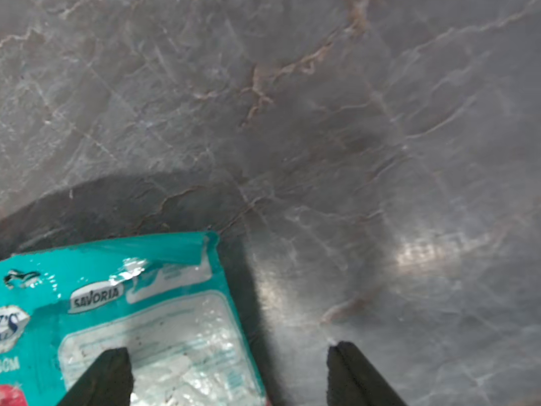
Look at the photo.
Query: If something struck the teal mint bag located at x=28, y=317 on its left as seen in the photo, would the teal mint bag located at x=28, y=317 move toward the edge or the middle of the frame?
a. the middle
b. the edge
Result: a
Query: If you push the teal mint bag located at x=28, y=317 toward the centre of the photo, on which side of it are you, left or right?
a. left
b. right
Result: a
